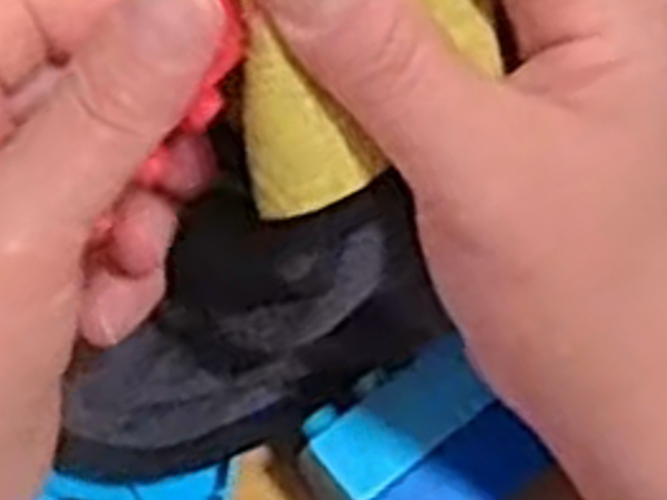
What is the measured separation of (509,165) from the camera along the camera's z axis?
1.039 feet

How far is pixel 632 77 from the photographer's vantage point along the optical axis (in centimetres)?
32.8

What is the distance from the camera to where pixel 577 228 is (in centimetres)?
32.0

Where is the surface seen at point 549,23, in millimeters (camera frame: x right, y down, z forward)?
(40, -42, 326)

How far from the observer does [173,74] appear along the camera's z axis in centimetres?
29.7

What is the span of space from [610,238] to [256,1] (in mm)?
79

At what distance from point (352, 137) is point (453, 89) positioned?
2.2 centimetres

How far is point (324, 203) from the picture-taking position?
1.077 ft

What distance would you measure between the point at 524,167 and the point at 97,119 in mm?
79

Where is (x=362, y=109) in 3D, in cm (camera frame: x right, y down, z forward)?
(0.5, -2.6, 31.6)

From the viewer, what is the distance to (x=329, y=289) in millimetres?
343

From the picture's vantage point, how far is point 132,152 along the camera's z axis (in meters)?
0.303

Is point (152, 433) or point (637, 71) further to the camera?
point (152, 433)

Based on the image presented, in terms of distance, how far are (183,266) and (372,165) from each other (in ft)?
0.237

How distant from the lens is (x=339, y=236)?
33.7 centimetres

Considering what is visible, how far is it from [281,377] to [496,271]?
3.39 inches

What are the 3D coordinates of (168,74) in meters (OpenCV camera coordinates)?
(-0.029, -0.031, 0.297)

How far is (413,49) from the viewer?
312 mm

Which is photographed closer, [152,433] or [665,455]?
[665,455]
